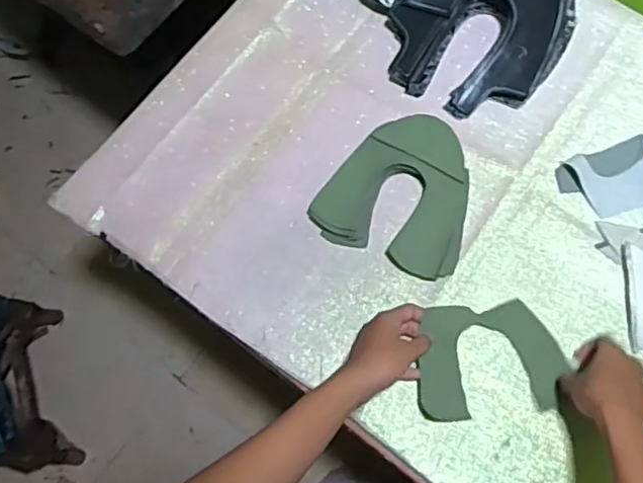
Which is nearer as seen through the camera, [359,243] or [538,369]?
[538,369]

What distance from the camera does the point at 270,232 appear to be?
2.453ft

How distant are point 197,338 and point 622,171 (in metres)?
1.094

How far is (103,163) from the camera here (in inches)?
31.14

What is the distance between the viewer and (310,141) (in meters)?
0.769

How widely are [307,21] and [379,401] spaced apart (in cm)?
47.5

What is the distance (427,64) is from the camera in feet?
2.494

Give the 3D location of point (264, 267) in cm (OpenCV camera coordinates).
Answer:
(-6.1, 2.8, 74.0)

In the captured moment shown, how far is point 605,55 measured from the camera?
0.739m

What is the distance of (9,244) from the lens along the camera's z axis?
5.686 ft

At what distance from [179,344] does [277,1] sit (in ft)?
3.104

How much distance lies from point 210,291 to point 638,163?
1.678 ft

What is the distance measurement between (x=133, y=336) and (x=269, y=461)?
1166mm

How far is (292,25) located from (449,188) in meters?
0.301

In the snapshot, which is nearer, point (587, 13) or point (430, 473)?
point (430, 473)

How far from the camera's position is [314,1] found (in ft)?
2.663

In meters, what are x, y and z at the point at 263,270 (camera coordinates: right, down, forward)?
(-0.062, 0.031, 0.739)

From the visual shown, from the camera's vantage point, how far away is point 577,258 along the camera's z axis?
0.680 metres

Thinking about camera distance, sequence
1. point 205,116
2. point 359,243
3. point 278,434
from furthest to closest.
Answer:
point 205,116 > point 359,243 > point 278,434

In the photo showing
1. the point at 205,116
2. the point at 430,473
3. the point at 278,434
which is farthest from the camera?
the point at 205,116

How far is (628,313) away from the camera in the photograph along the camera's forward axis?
648mm

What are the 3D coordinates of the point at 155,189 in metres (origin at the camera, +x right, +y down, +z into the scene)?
(-0.192, -0.064, 0.781)

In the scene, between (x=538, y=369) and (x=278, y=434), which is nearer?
(x=278, y=434)
